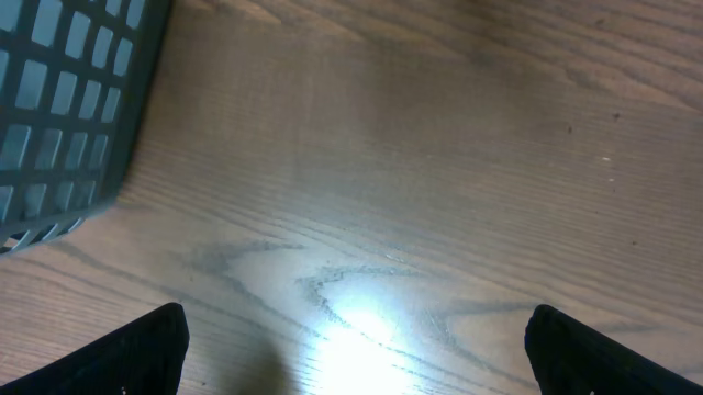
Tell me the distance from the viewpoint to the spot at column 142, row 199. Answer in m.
About 0.316 metres.

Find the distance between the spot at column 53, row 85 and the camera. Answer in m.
About 0.205 metres.

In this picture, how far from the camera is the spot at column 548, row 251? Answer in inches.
About 11.7 inches.

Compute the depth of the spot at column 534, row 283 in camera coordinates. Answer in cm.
About 29.9 centimetres.

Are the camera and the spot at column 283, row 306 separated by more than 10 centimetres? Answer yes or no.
Yes.

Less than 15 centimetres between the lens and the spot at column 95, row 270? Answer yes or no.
No.

